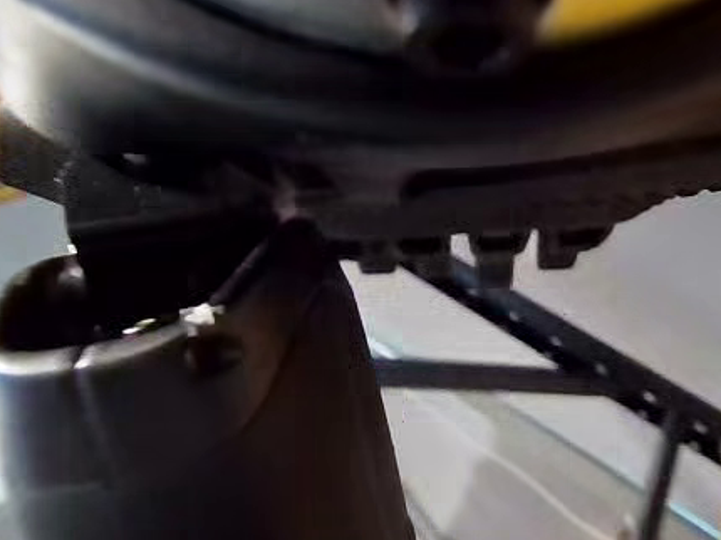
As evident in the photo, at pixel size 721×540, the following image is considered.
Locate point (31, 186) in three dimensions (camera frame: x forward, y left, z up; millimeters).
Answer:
(87, 52, 13)

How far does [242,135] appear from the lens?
0.064 metres

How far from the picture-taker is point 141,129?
6.6 centimetres

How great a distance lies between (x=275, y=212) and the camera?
71 millimetres

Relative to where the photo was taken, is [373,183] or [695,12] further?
[373,183]

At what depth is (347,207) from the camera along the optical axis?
7.7cm

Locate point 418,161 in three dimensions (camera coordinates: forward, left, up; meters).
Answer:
(0.064, -0.007, 0.013)

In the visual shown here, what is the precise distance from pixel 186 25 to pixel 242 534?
55 mm

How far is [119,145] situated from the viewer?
6.9 cm

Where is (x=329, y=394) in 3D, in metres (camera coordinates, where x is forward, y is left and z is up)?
(0.067, 0.004, -0.017)

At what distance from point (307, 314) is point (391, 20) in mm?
35

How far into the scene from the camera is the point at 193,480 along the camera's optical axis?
2.19 inches

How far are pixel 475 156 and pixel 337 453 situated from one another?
43 mm

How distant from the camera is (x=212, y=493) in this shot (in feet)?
0.185

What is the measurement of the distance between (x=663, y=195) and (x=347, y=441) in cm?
5.8

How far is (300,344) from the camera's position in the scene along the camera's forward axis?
0.064 meters

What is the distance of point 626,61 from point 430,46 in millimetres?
21

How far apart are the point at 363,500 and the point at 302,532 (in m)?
0.012

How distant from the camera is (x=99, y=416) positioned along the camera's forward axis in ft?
0.171
